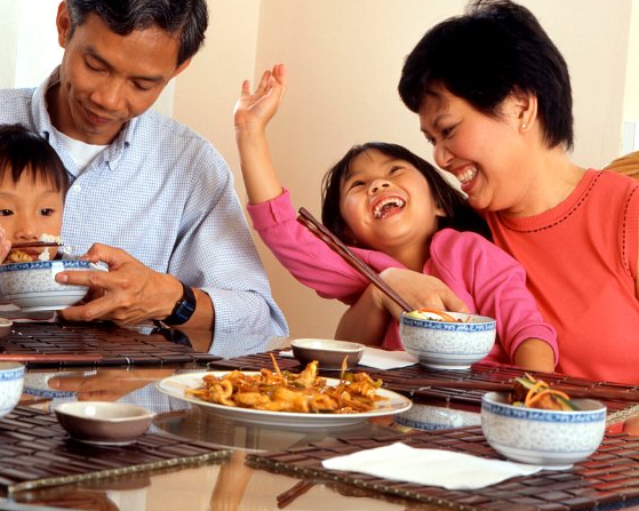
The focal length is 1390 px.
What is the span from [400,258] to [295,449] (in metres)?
1.00

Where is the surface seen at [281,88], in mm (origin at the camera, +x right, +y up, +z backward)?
(-62, 274, -2282)

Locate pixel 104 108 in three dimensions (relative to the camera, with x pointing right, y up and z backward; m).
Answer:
(-0.33, 0.23, -2.15)

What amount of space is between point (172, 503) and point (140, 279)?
836 millimetres

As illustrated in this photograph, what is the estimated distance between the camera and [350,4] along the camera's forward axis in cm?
287

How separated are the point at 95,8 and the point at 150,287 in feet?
1.60

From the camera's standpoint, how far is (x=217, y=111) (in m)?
2.93

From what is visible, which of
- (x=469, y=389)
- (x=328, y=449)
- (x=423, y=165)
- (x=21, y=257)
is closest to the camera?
(x=328, y=449)

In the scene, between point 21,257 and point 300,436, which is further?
point 21,257

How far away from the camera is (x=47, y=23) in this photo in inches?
99.2

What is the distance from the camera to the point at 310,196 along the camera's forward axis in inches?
116

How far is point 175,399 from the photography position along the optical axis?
4.81 feet

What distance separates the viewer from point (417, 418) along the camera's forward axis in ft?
4.74

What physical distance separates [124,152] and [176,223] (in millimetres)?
147

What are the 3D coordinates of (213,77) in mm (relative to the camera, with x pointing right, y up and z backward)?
(-222, 373, -2904)

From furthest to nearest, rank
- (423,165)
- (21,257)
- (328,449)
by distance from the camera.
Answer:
(423,165) → (21,257) → (328,449)

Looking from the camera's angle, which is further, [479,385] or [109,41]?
[109,41]

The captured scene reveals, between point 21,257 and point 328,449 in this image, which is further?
point 21,257

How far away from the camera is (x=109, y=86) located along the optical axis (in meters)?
2.13

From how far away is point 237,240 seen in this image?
7.52 ft

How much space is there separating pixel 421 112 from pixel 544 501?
1.14 m

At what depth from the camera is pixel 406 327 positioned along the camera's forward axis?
67.2 inches

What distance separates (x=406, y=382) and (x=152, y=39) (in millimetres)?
803
